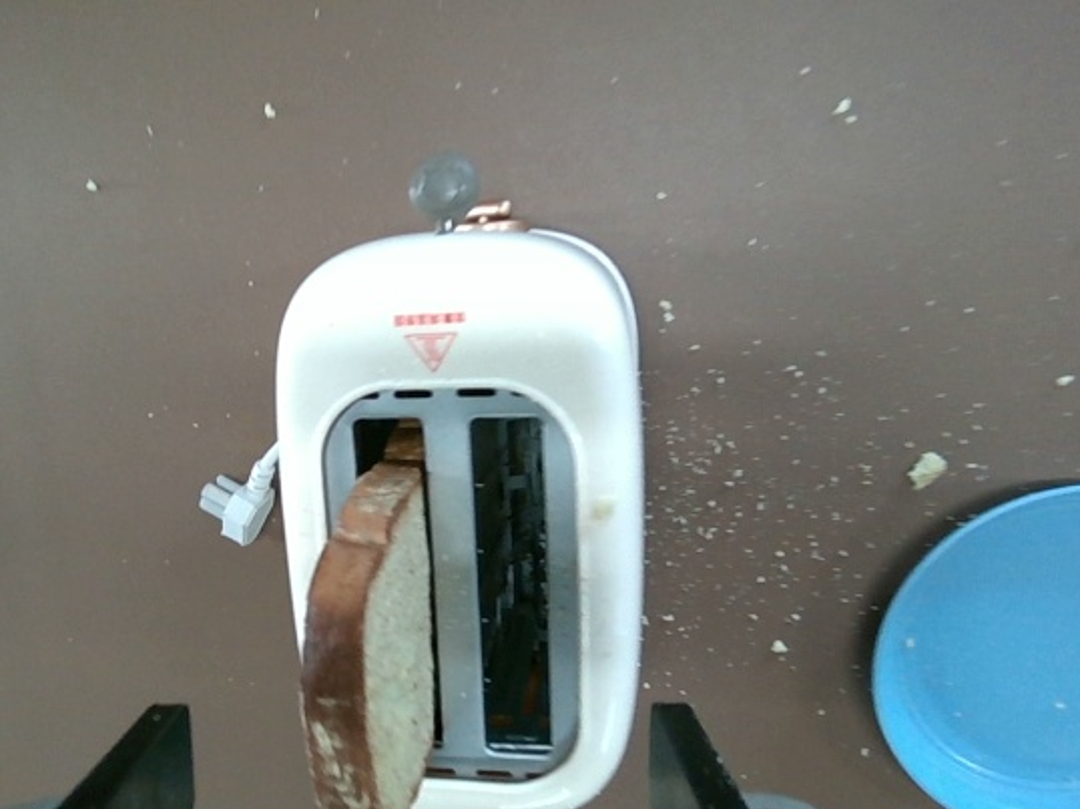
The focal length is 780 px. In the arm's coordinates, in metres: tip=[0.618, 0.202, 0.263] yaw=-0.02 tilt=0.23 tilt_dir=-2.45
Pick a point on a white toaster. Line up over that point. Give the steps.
White toaster: pixel (450, 306)
Going straight down, the gripper lands at: (504, 517)
Error right in the image ≈ -0.015 m
Error up in the image ≈ 0.077 m
Image right, in the arm's axes = (cos(yaw), sin(yaw)) = (cos(-0.02), sin(-0.02)) = (1.000, -0.020)
Image up, in the arm's axes = (-sin(yaw), cos(yaw)) = (0.020, 1.000)
Move = error right × image right + error up × image up = -0.015 × (1.000, -0.020) + 0.077 × (0.020, 1.000) = (-0.013, 0.077) m
Target = tip + move = (0.618, 0.202) + (-0.013, 0.077) = (0.605, 0.279) m
Length of the move = √((-0.013)² + 0.077²) = 0.078 m
Lined up before the move (within 0.02 m)? 0.078 ≥ 0.02, so no
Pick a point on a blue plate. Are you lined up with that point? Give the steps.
Blue plate: pixel (1008, 661)
Going straight down, the gripper lands at: (504, 517)
Error right in the image ≈ 0.247 m
Error up in the image ≈ -0.123 m
Image right, in the arm's axes = (cos(yaw), sin(yaw)) = (cos(-0.02), sin(-0.02)) = (1.000, -0.020)
Image up, in the arm's axes = (-sin(yaw), cos(yaw)) = (0.020, 1.000)
Move = error right × image right + error up × image up = 0.247 × (1.000, -0.020) + (-0.123) × (0.020, 1.000) = (0.245, -0.128) m
Target = tip + move = (0.618, 0.202) + (0.245, -0.128) = (0.863, 0.074) m
Length of the move = √(0.245² + (-0.128)²) = 0.276 m
Lined up (within 0.02 m)? 0.276 ≥ 0.02, so no
